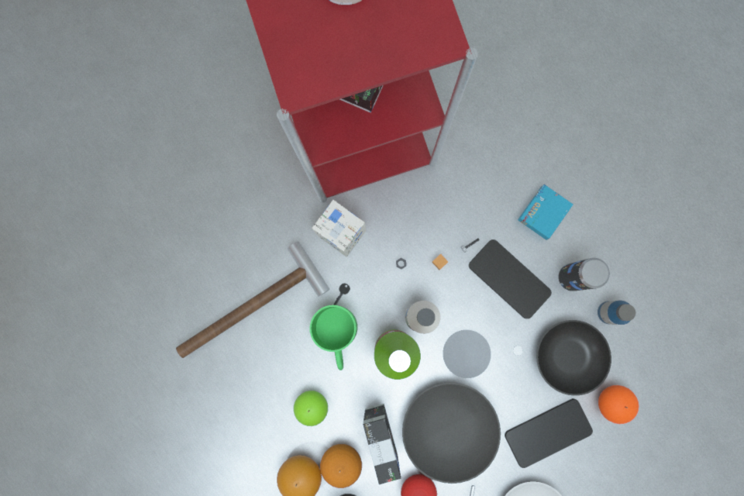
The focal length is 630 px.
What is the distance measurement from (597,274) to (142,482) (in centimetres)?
91.2

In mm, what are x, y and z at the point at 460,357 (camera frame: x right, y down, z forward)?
(168, 208, 1202)

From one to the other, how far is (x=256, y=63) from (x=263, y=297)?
47.1 cm

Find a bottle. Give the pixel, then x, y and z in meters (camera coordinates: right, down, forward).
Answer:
(422,317), at (0.084, 0.115, 1.047)

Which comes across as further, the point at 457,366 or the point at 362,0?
the point at 457,366

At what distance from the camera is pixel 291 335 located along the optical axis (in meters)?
1.214

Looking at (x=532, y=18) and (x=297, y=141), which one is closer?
(x=297, y=141)

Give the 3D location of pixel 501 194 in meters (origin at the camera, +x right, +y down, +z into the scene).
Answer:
(0.252, -0.104, 1.238)

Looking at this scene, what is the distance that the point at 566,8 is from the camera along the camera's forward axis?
127.6cm

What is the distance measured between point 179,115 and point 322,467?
731 millimetres

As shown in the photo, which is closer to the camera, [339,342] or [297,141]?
[297,141]

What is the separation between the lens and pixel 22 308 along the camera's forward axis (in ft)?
4.018

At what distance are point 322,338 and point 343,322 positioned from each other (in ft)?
0.169

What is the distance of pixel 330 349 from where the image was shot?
1.146 meters

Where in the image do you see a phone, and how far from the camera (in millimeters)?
[548,433], 1182 millimeters

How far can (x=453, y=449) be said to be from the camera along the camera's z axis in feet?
3.887

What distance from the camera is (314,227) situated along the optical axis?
1114 millimetres

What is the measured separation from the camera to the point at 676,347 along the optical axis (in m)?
1.204

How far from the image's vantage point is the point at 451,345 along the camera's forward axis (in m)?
1.205
